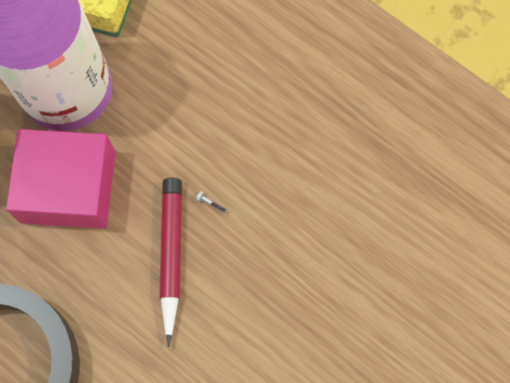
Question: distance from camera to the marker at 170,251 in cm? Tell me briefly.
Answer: The depth is 63 centimetres.

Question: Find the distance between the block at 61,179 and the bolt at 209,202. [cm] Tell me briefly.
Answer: That's roughly 10 centimetres.

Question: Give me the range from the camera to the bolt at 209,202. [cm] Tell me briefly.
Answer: The bolt at 209,202 sits about 64 centimetres away.

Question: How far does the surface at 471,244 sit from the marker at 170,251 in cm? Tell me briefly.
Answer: About 20 centimetres, straight-line.

